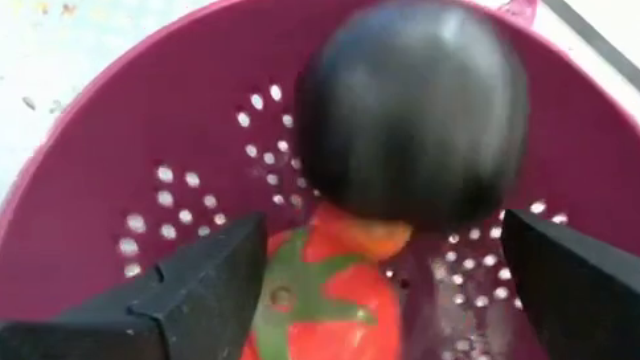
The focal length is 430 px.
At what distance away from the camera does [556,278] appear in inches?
3.23

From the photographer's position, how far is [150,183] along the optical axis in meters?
0.123

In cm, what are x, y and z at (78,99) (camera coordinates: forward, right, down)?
(9.7, -5.2, -1.8)

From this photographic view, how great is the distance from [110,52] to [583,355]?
0.353 metres

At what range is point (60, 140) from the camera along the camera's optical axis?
0.095 meters

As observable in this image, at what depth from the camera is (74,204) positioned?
0.333ft

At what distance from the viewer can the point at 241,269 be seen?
90 millimetres

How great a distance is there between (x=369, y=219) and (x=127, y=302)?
2.26 inches

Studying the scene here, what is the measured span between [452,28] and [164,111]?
7.6 cm

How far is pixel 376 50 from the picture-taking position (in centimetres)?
9.6

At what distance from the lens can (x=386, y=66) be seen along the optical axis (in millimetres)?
95

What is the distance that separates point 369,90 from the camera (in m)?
0.096

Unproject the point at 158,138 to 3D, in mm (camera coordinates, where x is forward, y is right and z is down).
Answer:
(120, -43, -11)

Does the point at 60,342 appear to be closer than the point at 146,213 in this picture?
Yes

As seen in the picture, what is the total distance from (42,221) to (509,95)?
0.339ft

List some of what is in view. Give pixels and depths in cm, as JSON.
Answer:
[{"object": "purple perforated bowl", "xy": [107, 175], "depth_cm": 11.0}]

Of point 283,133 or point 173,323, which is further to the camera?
point 283,133

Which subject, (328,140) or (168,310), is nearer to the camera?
(168,310)
